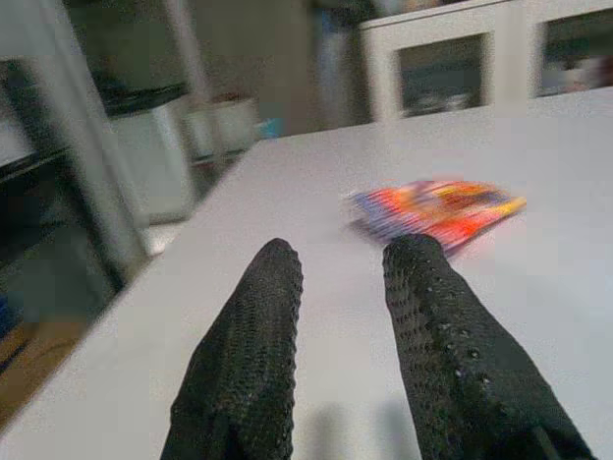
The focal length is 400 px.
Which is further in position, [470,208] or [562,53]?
[562,53]

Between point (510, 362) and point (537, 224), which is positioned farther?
point (537, 224)

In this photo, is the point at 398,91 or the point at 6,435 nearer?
the point at 6,435

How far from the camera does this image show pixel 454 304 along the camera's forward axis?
68 mm

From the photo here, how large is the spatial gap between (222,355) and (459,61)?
1067mm

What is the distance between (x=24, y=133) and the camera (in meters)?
1.009

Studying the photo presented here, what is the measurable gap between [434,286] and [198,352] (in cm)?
4.3

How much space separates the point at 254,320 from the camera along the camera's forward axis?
0.068 m

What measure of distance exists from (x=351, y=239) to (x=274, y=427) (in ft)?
0.966

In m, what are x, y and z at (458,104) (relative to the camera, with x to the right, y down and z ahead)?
(0.390, -0.322, 1.014)

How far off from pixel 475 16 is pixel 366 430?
100.1cm

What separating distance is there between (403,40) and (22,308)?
1.182 m

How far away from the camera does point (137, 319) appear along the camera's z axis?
31.1 cm

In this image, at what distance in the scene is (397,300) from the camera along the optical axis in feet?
0.295

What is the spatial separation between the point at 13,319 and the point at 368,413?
96.4 centimetres

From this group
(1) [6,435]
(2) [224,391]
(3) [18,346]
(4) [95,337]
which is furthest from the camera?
(3) [18,346]

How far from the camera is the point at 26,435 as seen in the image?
228 mm

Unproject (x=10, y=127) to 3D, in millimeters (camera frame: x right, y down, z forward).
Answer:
(-716, -248, 962)

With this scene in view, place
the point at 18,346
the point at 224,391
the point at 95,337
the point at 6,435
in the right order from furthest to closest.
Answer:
the point at 18,346 → the point at 95,337 → the point at 6,435 → the point at 224,391

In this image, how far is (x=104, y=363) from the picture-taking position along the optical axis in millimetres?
272

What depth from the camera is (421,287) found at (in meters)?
0.075

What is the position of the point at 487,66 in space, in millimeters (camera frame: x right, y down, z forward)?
(437, -395, 948)

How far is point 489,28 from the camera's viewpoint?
916 mm
